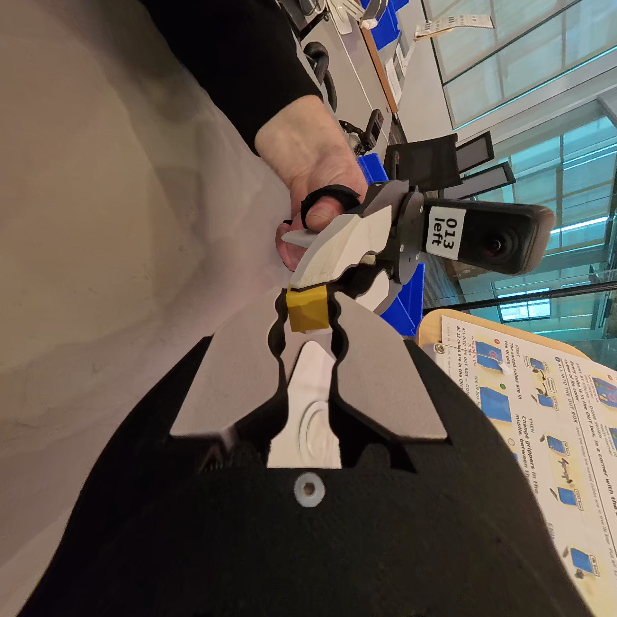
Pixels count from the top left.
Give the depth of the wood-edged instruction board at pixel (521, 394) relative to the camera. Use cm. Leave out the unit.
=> 28.5
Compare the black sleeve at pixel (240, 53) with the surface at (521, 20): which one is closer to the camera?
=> black sleeve at pixel (240, 53)
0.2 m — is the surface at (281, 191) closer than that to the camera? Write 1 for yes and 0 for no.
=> 0
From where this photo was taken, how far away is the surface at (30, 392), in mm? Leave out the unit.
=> 162
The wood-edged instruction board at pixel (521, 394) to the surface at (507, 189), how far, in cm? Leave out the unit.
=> 636.7
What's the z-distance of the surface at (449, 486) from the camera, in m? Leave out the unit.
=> 0.054
